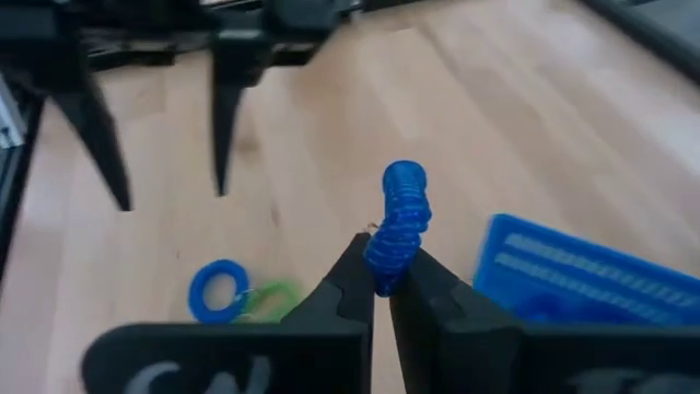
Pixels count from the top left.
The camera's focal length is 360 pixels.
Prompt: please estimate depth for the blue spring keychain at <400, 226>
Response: Somewhere near 82 millimetres.

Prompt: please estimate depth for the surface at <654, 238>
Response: Somewhere near 285 millimetres.

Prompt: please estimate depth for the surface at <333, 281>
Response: Somewhere near 73 millimetres.

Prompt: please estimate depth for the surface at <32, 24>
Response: Somewhere near 130 millimetres.

